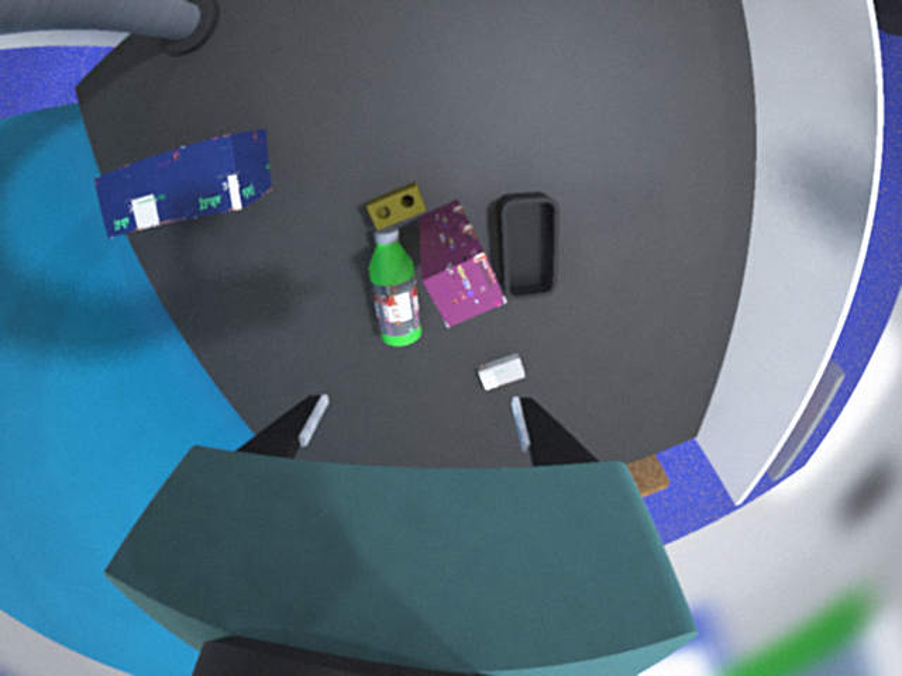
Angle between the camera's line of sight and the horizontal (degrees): 55°
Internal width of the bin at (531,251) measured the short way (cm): 6.3 cm
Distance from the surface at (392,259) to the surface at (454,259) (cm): 16.0 cm
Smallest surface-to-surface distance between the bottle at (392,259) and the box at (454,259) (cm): 2.8 cm
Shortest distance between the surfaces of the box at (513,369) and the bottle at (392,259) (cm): 13.1 cm
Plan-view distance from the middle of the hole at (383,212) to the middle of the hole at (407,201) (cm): 3.2 cm
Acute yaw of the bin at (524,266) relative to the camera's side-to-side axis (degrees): 84°
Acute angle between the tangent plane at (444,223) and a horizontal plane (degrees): 90°
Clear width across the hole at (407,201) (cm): 1.7 cm
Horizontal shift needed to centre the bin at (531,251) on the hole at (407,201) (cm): 17.2 cm
